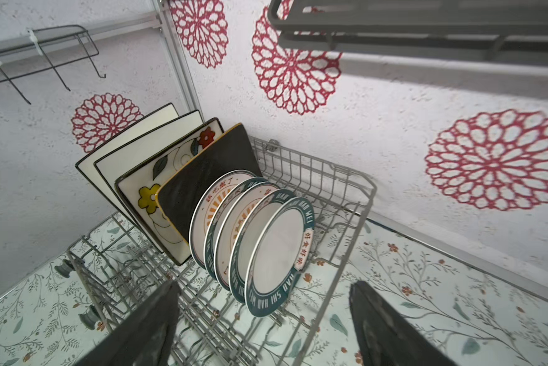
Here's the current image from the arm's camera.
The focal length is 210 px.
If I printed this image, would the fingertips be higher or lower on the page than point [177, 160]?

In the image, the fingertips appear lower than point [177, 160].

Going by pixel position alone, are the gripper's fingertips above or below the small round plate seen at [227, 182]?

In the picture, the gripper's fingertips are below the small round plate seen at [227, 182].

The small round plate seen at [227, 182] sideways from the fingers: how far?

Estimate: 2.4 inches to the left.

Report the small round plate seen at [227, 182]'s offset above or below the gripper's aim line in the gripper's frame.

Move 3.4 inches down.

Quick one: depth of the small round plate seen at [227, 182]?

14.0 inches or so.

